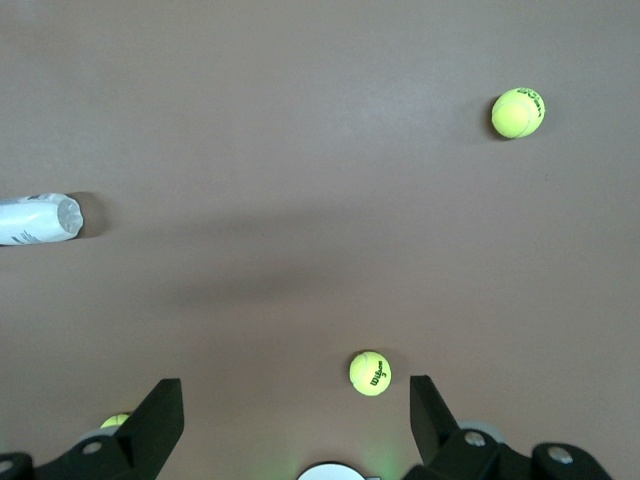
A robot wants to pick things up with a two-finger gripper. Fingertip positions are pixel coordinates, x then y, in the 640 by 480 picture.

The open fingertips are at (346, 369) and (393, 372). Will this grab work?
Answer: Yes

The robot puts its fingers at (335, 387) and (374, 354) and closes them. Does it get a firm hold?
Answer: No

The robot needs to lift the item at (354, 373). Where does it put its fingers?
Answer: [[344, 374], [395, 367]]

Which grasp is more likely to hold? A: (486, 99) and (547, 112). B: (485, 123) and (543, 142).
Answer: A

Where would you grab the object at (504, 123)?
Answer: [[512, 82], [517, 145]]

